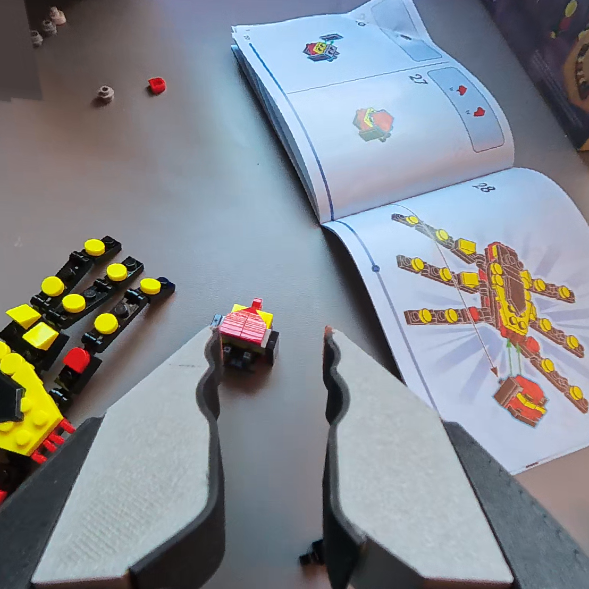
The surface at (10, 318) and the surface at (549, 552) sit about 18.1cm from each other.
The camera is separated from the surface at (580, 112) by 23.9cm.
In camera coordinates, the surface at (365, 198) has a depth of 21.4cm.
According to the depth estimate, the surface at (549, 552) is 6.3cm from the camera.
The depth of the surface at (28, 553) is 5.8cm.
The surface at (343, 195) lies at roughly 21.0cm from the camera.
